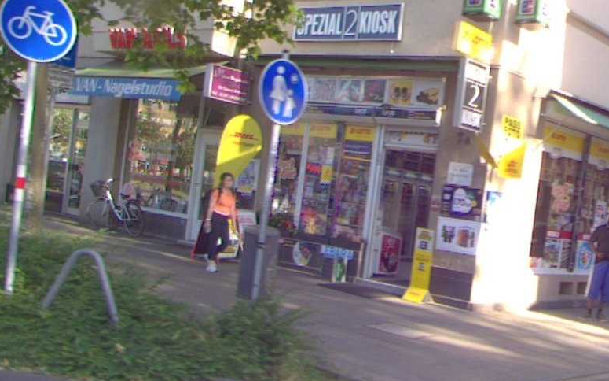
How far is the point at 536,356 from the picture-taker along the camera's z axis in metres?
9.00

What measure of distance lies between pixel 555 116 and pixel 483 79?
1.91 m

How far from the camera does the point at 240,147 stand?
15.0 meters

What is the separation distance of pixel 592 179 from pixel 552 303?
281 cm

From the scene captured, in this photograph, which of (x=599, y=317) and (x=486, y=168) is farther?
(x=599, y=317)

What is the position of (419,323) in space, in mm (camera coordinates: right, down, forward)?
(1533, 1718, 10279)

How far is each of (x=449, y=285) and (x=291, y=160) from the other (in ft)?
16.5

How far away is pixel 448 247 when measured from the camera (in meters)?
12.1

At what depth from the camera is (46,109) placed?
9.06 metres

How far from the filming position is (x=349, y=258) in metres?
13.5

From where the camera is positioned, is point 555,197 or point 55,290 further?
point 555,197

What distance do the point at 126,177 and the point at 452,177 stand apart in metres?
9.19

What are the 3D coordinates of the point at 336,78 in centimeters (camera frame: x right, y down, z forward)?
(61, -191, 1405)

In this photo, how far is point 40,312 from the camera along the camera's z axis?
7.18 m

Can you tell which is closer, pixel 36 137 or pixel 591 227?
pixel 36 137

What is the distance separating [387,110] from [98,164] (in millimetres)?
8389

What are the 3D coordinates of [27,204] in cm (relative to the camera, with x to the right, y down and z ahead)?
(-278, 15, 890)

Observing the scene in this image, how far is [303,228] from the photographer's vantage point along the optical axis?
1480cm

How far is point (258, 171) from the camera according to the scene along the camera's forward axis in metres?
15.3

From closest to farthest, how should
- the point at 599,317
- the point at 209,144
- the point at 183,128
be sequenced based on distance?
the point at 599,317, the point at 209,144, the point at 183,128

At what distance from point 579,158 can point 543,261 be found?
6.85 feet

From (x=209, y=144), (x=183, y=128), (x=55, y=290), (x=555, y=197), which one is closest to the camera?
(x=55, y=290)

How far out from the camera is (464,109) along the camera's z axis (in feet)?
37.5
